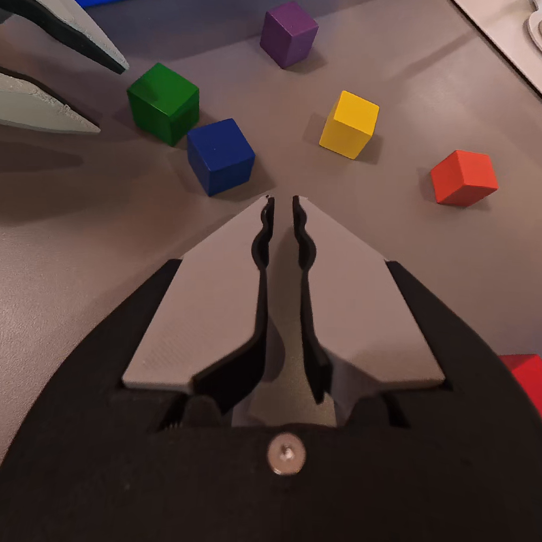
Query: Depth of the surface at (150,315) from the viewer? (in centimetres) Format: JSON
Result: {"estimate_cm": 8.1}
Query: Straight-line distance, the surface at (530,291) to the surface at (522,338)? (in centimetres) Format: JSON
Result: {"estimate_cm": 3.3}
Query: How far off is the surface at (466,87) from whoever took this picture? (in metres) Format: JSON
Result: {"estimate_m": 0.245}
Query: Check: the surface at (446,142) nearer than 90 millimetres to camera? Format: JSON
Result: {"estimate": false}
